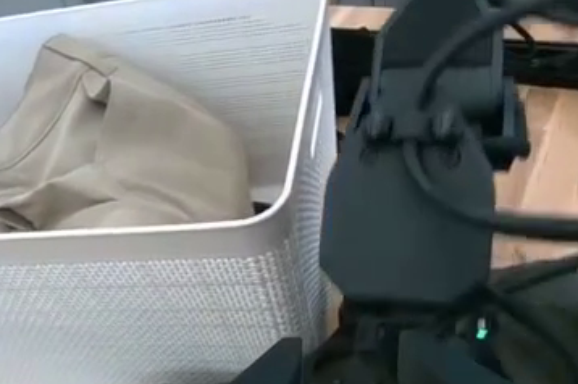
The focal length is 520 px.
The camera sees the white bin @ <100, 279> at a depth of 30 cm.
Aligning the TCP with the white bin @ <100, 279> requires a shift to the left.
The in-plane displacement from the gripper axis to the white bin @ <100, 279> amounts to 12 cm left and 5 cm down.
